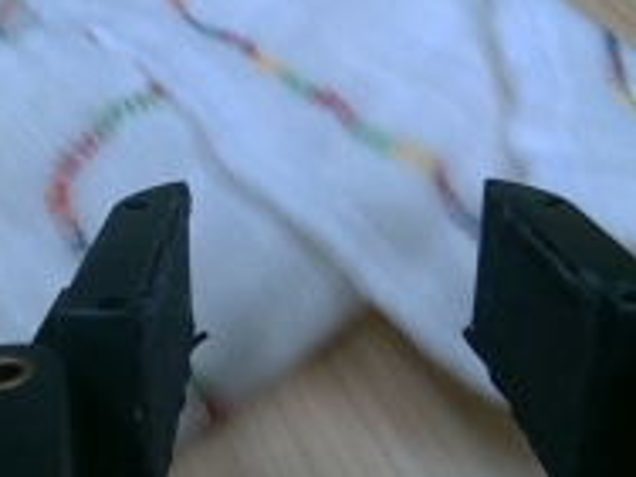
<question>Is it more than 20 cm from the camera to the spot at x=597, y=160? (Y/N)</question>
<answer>N</answer>
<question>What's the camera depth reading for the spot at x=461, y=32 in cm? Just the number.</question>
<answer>17.7</answer>
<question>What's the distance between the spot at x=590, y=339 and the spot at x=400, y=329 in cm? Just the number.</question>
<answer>8.4</answer>
